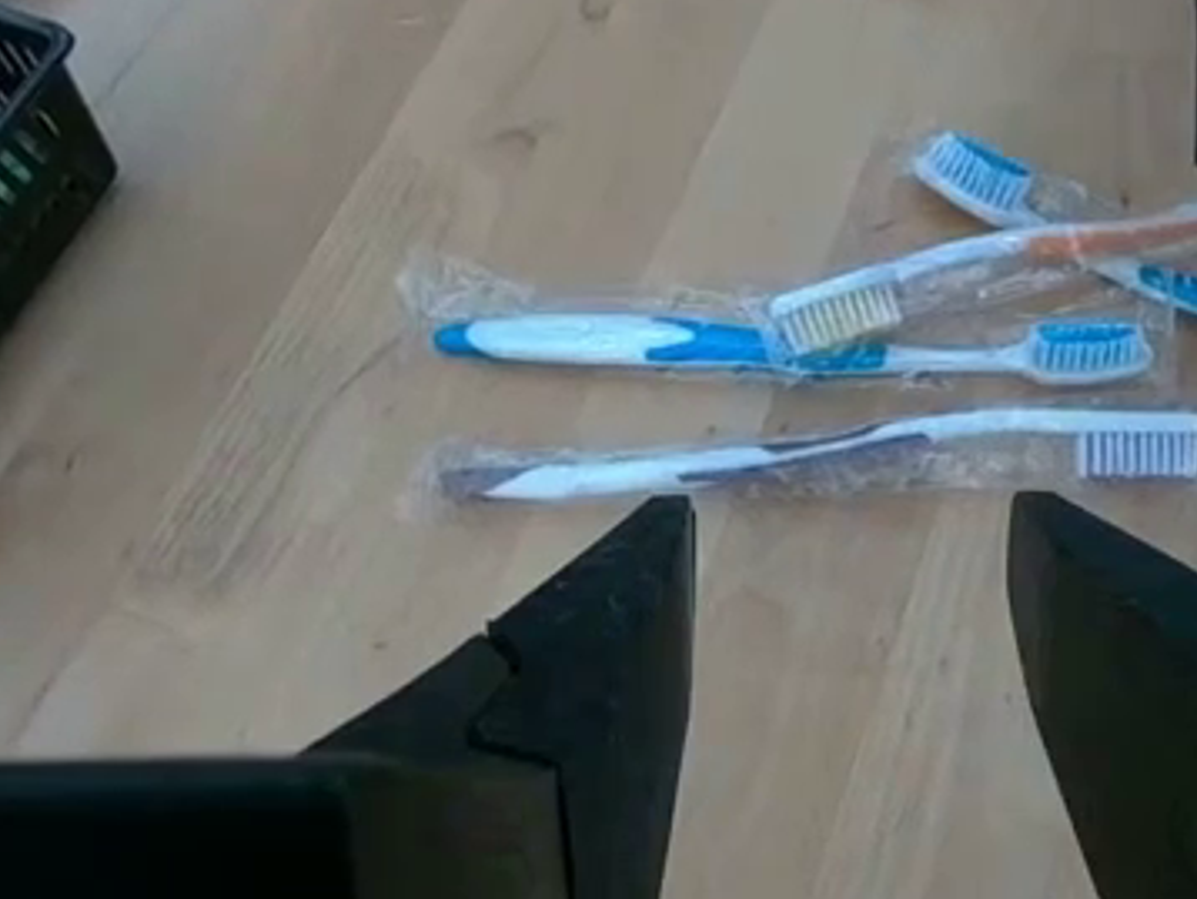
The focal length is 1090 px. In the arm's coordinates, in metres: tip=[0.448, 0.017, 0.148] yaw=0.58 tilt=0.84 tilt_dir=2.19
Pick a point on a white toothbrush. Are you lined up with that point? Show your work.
White toothbrush: pixel (984, 185)
Going straight down, the gripper lands at: (821, 741)
Error right in the image ~ 0.048 m
Error up in the image ~ 0.139 m
Image right, in the arm's axes = (cos(yaw), sin(yaw)) = (cos(0.58), sin(0.58)) = (0.836, 0.548)
Image up, in the arm's axes = (-sin(yaw), cos(yaw)) = (-0.548, 0.836)
Move = error right * image right + error up * image up = 0.048 * (0.836, 0.548) + 0.139 * (-0.548, 0.836) = (-0.036, 0.143) m
Goal = tip + move = (0.448, 0.017) + (-0.036, 0.143) = (0.412, 0.160) m
Length of the move = sqrt((-0.036)**2 + 0.143**2) = 0.147 m
Lined up (within 0.02 m)? 0.147 >= 0.02, so no
